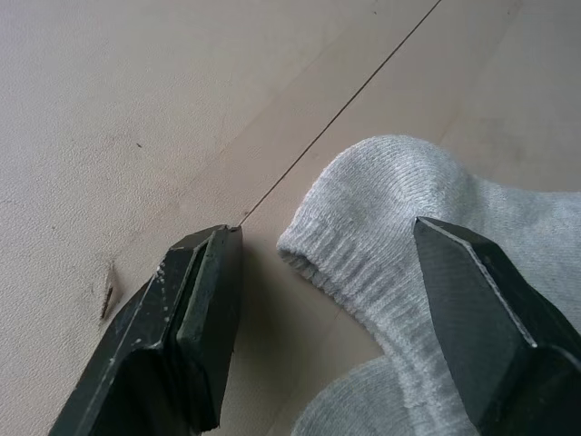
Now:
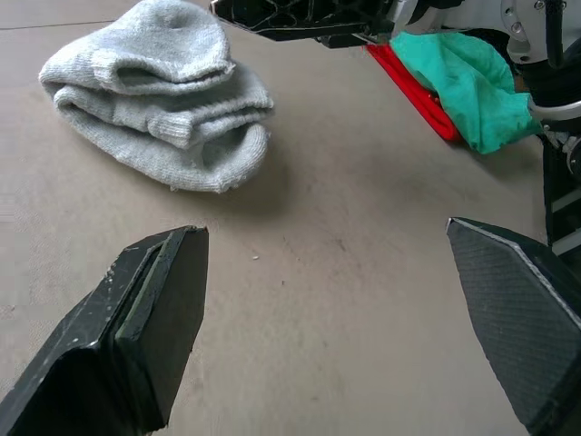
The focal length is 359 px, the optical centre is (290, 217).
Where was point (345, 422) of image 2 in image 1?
out of view
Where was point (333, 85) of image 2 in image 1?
out of view
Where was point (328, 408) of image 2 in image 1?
out of view
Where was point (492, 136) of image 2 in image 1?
out of view
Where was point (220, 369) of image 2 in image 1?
out of view
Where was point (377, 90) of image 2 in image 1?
out of view
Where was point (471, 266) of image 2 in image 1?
on the gripper
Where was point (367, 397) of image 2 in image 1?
out of view
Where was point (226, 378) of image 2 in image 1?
out of view
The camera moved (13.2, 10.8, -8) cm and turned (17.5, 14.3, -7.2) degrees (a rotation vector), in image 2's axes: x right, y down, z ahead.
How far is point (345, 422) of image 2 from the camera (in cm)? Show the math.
In image 1: out of view, so can't triangulate
Depth ≈ 15.5 cm
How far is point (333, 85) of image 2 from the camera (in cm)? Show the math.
In image 1: out of view, so can't triangulate
Depth ≈ 33.2 cm
